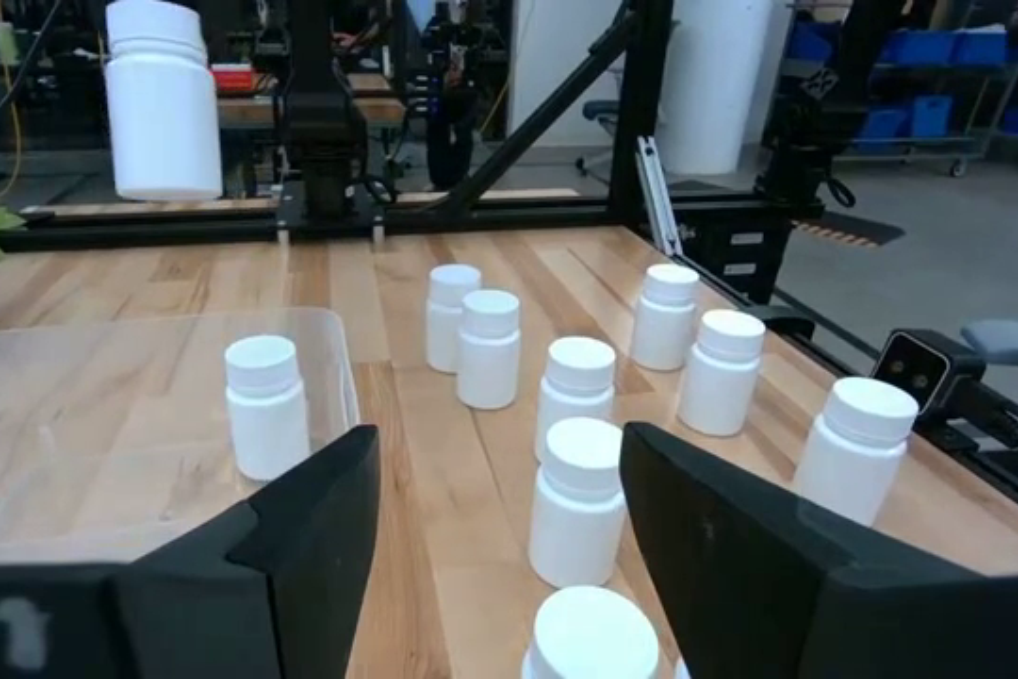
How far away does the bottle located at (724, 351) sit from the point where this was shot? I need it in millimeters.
The camera is 354 millimeters from the bottle located at (724, 351).
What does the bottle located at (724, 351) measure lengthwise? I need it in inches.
About 3.0 inches.
